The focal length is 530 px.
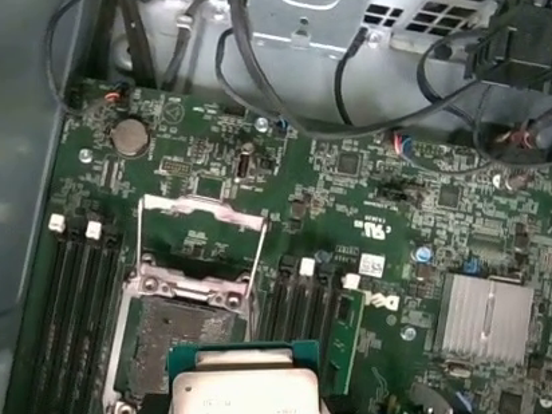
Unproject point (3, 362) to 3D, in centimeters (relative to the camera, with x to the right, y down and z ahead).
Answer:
(-14.7, 8.4, 27.1)

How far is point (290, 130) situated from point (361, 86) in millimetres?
53

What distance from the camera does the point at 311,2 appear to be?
22.3cm

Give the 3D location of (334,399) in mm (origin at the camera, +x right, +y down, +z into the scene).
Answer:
(16, 54, 151)

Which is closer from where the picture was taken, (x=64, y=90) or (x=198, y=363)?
(x=198, y=363)

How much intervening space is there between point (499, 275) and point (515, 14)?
0.139m

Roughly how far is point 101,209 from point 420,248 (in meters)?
0.177

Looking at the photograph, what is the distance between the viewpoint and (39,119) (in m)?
0.264

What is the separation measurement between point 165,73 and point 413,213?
16.3 centimetres

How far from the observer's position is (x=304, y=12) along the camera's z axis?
0.222m

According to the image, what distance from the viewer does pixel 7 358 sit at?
275mm

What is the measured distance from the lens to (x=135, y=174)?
0.293m

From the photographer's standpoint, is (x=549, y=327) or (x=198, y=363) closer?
(x=198, y=363)

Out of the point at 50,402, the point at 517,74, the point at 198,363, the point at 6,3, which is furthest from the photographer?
the point at 50,402

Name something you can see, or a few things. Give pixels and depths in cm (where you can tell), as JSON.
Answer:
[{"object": "socket", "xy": [181, 335]}, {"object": "green board", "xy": [422, 229], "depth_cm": 30.5}]

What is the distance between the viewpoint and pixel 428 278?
0.300m

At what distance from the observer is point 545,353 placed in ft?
1.004

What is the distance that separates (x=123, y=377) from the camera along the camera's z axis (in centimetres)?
28.4
